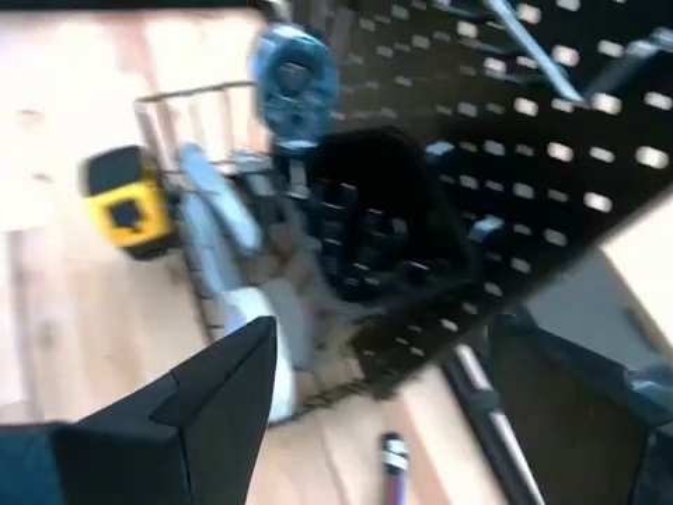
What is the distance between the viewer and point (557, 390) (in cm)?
7.6

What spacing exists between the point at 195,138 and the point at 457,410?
41.9 centimetres

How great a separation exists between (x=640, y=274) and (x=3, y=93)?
99.8 centimetres

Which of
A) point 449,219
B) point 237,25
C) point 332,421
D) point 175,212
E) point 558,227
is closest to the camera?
point 558,227

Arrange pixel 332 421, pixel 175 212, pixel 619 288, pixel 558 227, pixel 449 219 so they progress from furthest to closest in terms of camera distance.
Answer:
pixel 619 288
pixel 332 421
pixel 175 212
pixel 449 219
pixel 558 227

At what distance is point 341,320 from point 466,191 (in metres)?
0.091

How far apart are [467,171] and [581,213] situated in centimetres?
6.2

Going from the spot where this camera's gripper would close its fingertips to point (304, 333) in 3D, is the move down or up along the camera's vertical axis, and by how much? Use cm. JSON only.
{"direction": "down", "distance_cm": 3.1}

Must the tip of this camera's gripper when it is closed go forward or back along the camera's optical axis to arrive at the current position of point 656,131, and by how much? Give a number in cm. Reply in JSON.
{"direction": "forward", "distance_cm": 3.4}

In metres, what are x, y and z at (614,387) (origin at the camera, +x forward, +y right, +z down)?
(0.069, 0.043, 0.021)

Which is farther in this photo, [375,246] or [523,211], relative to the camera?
[375,246]

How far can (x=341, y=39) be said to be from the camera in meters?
0.305

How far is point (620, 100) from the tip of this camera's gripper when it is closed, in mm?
116

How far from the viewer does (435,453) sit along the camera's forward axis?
1.370 ft

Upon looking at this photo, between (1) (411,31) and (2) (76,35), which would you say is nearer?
(1) (411,31)

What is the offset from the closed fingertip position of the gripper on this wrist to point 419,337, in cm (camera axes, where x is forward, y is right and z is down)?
(18.9, 4.4, 3.7)

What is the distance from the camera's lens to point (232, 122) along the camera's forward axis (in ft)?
1.851

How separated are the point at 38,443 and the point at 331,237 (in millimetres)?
209

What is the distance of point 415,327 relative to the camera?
0.300 m

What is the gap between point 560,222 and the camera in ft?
0.604

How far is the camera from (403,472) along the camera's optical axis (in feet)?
1.300

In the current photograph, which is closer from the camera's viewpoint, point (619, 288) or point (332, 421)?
point (332, 421)

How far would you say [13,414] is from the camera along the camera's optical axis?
0.354 m

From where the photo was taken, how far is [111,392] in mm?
379

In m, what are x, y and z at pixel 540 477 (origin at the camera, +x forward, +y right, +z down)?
(0.081, 0.037, 0.041)

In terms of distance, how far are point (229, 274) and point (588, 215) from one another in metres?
0.299

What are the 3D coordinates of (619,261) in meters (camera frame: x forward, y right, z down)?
(0.817, 0.514, 0.017)
